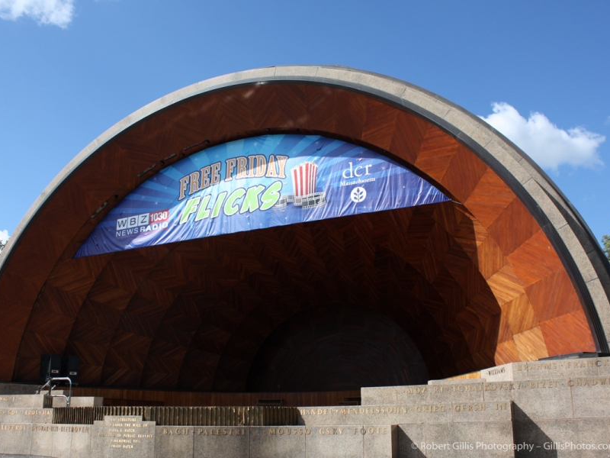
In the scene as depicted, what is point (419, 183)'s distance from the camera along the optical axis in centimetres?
1511

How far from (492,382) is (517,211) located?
4.91m

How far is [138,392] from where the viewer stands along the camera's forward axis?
21.6 metres

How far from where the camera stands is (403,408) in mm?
10261

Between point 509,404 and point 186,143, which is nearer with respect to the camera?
point 509,404

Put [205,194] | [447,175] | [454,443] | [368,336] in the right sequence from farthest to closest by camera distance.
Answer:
[368,336], [205,194], [447,175], [454,443]

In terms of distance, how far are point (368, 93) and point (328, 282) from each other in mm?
9248

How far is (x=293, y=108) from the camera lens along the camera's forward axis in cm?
1672

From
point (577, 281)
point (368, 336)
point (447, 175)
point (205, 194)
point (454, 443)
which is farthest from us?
point (368, 336)

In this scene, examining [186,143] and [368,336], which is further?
[368,336]

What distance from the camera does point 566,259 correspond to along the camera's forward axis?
1269 centimetres

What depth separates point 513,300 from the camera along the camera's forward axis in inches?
570

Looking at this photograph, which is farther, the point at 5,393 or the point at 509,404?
the point at 5,393

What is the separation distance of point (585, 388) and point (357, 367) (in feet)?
48.8

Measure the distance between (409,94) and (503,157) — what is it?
2.84 m

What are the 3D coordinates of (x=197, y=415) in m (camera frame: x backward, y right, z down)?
(-11.27, -2.05, 3.54)

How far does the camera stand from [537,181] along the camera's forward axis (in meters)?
13.8

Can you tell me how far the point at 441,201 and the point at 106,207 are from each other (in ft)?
35.8

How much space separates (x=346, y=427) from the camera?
9.95 m

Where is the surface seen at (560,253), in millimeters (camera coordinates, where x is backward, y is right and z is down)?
(-12762, 5417, 524)

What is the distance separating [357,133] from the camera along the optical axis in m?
16.1

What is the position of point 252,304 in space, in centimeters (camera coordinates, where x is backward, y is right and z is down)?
(-2383, -212, 301)

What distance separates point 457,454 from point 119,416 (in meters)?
6.51
